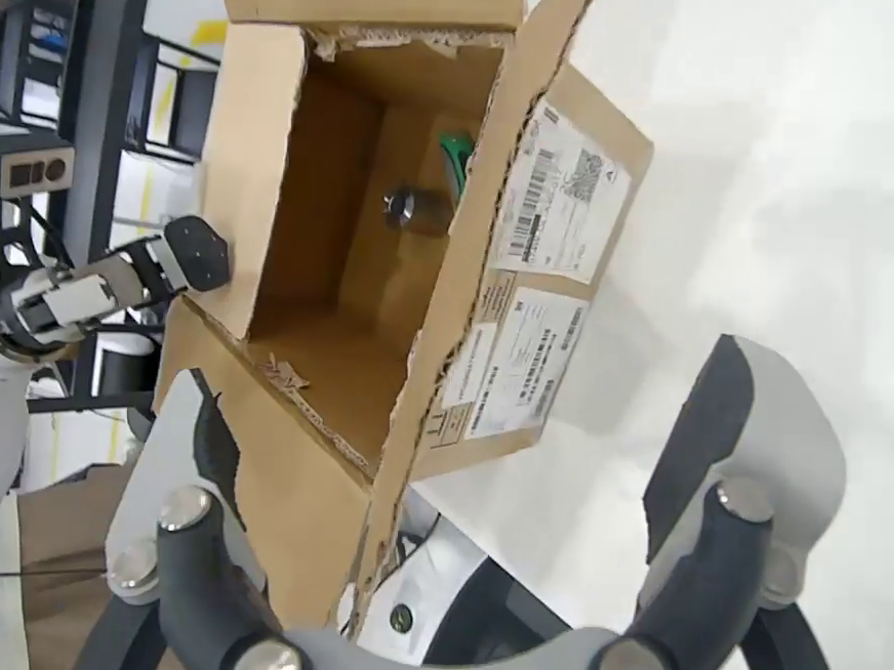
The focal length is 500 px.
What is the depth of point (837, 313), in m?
0.26
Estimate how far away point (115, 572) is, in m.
0.08
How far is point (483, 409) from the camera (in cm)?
30.3
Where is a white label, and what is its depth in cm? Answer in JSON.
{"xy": [563, 201], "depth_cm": 27.5}
